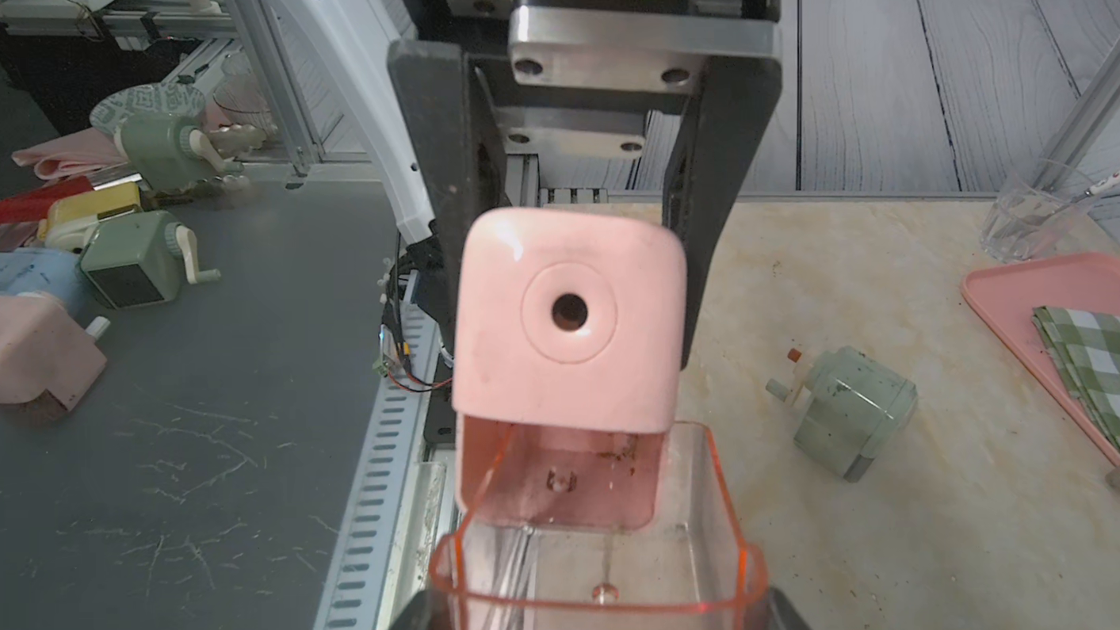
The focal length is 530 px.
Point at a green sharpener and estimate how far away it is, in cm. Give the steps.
Position in the image: (139, 258)
Endpoints: (124, 214), (164, 301)
Apparent size = sqrt((164 - 124)^2 + (301 - 214)^2) = 96 px
Real size ≈ 8.6 cm
Depth = focal length * real size / apparent size = 530 * 8.6 / 96 = 47.5 cm
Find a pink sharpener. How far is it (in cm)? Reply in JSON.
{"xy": [18, 357], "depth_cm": 39.4}
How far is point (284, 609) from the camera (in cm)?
35.1
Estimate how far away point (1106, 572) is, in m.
0.387
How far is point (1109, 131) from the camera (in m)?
0.680
